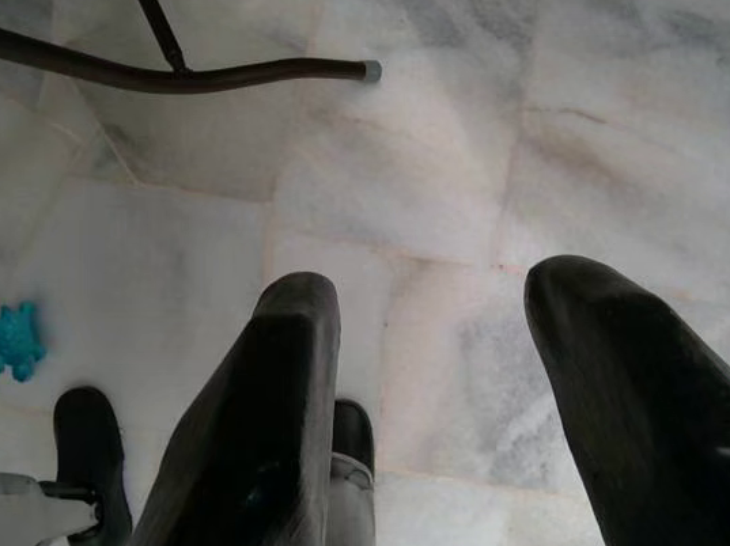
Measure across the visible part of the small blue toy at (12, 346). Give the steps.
True span ≈ 9.1 cm
Edge pixels: (3, 306), (21, 381)
Span in pixels = √((21 − 3)² + (381 − 306)²) = 77 px
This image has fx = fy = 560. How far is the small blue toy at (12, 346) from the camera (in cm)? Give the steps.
Distance from the camera = focal length × true span / span in pixels = 560 × 9.1 / 77 = 66.2 cm
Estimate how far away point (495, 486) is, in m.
0.643
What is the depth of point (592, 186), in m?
0.674
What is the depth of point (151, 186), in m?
0.668
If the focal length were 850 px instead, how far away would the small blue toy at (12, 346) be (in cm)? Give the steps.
Distance from the camera = focal length × true span / span in pixels = 850 × 9.1 / 77 = 100.5 cm
